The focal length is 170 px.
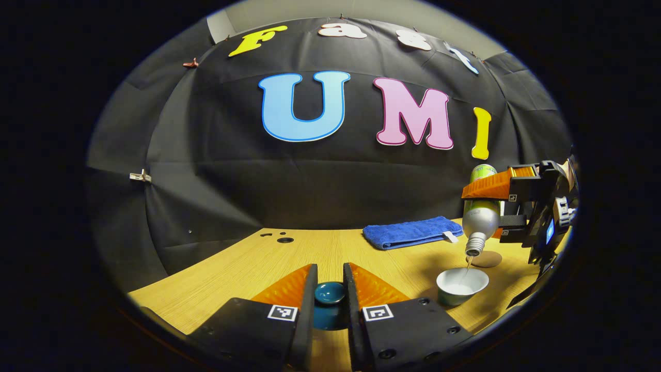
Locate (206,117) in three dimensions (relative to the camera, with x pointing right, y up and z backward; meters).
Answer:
(-0.494, 0.335, -0.464)

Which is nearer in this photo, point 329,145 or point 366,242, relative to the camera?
point 366,242

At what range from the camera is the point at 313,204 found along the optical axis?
1.915ft

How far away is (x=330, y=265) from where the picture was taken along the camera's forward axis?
324mm

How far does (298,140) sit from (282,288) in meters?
0.503

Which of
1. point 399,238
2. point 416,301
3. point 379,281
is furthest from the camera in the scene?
point 399,238

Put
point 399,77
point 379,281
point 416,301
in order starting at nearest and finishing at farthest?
point 416,301 < point 379,281 < point 399,77

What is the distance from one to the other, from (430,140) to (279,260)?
67.7cm

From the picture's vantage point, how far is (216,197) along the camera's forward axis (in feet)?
1.735

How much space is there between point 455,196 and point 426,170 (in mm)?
230

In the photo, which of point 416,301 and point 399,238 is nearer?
point 416,301

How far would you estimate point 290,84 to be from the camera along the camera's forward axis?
0.467 m

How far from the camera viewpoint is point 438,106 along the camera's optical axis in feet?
1.600

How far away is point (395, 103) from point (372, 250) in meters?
0.563

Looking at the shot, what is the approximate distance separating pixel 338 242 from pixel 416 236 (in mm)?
240

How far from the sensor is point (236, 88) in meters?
0.453

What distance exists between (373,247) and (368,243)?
0.041 meters

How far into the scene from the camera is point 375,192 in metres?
0.582

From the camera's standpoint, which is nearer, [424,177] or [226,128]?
[226,128]

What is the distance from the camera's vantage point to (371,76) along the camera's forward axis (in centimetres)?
47.1

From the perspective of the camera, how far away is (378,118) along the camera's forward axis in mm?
511

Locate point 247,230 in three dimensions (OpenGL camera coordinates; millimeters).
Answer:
(-327, -180, -583)

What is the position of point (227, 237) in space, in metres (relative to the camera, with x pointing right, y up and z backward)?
(-0.414, -0.220, -0.556)
